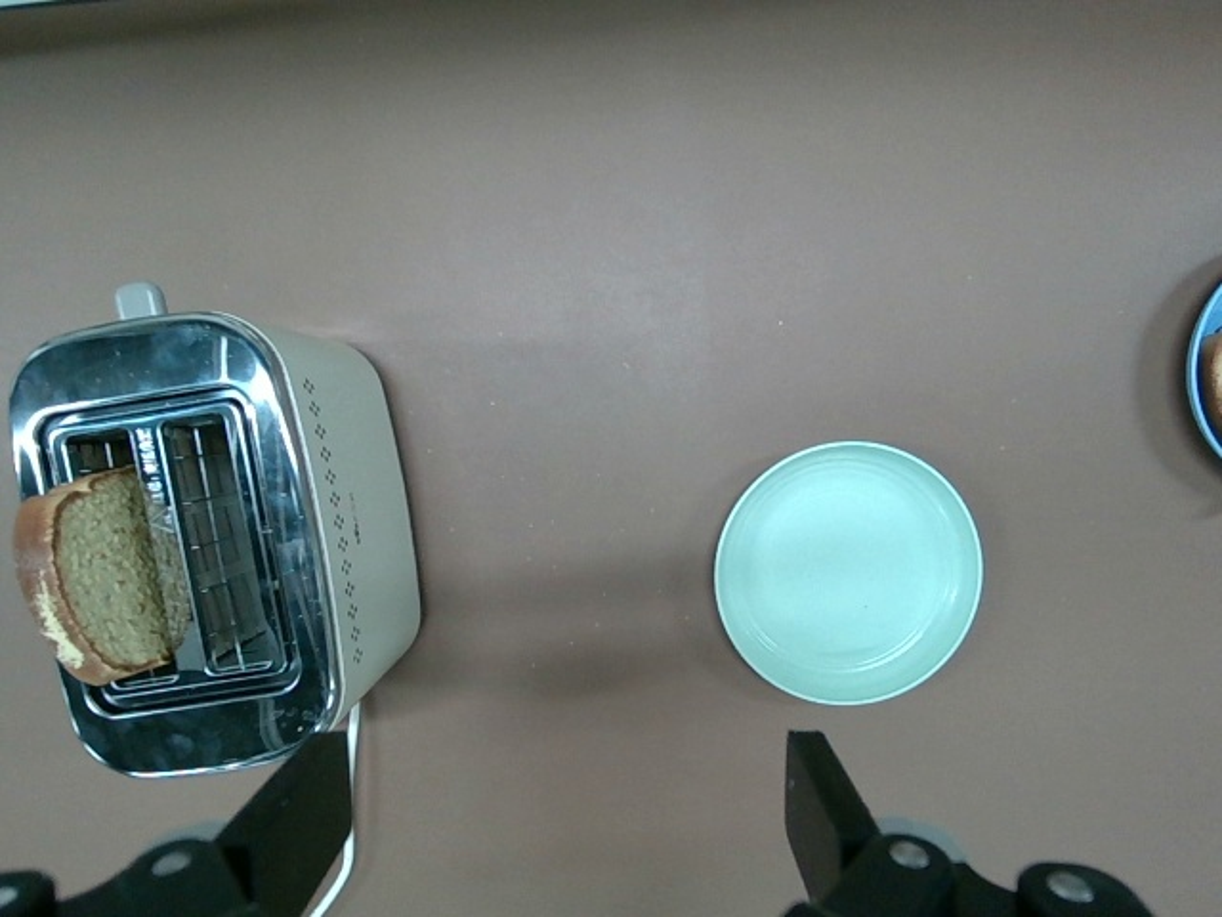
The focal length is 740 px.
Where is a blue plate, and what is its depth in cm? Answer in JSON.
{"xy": [850, 562], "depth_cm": 56.3}
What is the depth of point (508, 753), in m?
0.584
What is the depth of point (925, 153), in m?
0.546
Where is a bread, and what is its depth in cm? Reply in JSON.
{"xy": [86, 549], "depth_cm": 36.1}
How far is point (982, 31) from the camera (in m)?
0.539
